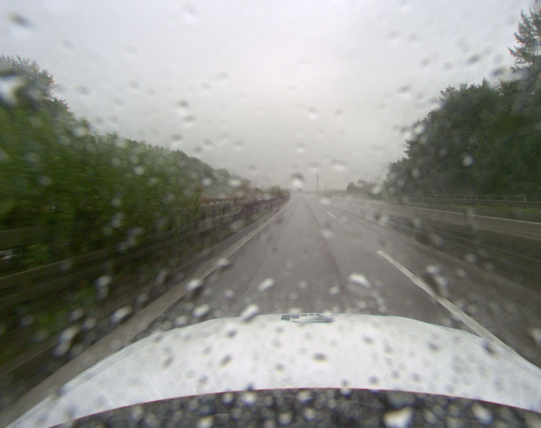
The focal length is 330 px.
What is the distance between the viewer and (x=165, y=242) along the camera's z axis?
648cm

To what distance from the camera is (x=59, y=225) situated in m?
4.22

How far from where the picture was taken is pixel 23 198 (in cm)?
397

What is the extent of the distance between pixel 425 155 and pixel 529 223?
37694mm

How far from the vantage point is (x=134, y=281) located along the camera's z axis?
5519 mm

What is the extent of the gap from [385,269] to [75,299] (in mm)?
4992

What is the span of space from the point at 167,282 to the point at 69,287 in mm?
1597

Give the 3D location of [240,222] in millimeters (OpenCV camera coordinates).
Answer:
(-1229, 342, 14732)

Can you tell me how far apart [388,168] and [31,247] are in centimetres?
5956

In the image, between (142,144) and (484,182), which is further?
(484,182)

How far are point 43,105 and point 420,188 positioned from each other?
52086 millimetres

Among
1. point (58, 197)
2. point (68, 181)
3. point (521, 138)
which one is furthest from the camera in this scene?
point (521, 138)

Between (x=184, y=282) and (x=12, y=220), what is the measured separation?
8.62 ft

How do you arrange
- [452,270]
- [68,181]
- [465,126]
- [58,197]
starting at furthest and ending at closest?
1. [465,126]
2. [452,270]
3. [58,197]
4. [68,181]

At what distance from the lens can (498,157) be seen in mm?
25870

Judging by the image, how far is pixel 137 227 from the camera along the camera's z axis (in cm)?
546

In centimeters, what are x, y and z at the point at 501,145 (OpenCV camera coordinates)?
(1952, -567, 2530)

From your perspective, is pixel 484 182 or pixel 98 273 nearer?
pixel 98 273

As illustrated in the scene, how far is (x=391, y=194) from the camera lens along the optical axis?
51197 millimetres

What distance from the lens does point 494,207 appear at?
2281cm

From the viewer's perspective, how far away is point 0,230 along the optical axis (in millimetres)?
3612

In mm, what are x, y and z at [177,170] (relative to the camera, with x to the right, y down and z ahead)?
(-1988, -972, 7335)

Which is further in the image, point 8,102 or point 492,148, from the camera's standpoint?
point 492,148
